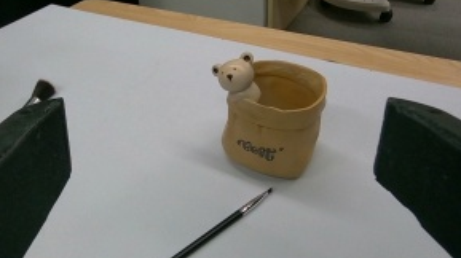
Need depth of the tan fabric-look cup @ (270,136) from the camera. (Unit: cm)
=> Roughly 26.5 cm.
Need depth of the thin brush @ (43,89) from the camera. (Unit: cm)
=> Roughly 42.4 cm.
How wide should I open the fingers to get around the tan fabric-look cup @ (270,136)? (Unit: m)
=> I'd put it at 0.069 m.
